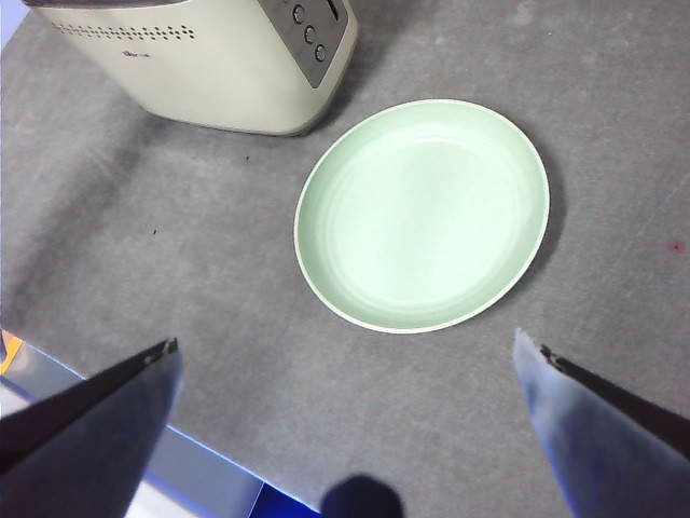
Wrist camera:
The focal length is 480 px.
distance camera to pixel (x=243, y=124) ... 46.3 cm.
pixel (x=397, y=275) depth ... 37.7 cm.
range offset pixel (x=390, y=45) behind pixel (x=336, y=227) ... 6.8 cm.
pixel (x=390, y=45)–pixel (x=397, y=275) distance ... 24.3 cm.
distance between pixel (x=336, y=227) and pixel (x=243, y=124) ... 14.6 cm.
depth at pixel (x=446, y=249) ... 37.1 cm.
